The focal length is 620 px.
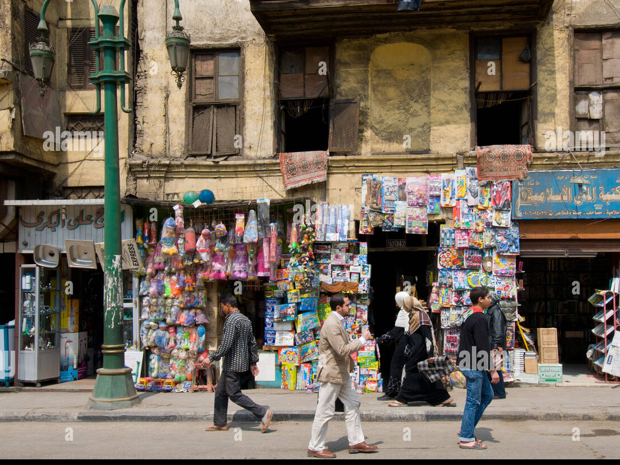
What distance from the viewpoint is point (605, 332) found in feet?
40.0

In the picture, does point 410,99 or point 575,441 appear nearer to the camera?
point 575,441

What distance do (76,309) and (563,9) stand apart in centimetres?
1214

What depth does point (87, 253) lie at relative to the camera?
12821mm

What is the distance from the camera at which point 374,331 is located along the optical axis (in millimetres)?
13528

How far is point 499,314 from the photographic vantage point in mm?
11252

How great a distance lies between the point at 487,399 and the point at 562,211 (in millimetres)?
5749

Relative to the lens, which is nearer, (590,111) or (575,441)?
(575,441)

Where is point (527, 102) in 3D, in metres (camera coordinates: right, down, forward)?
(4.53, -2.71, 12.89)

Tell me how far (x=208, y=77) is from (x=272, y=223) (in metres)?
3.78

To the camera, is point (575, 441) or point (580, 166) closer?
point (575, 441)

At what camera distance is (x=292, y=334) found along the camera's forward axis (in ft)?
40.5

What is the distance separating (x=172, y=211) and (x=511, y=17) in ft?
25.9

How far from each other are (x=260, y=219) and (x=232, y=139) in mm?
2250

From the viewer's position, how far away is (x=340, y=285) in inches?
479

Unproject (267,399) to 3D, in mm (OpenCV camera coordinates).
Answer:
(-754, 2996, 11116)

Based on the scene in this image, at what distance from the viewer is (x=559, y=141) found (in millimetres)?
12394

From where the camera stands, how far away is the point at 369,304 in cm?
1275

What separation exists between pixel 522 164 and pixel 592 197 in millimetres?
1473

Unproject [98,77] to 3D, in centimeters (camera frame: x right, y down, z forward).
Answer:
(-363, -265, 1082)

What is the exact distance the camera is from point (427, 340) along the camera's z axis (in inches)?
405
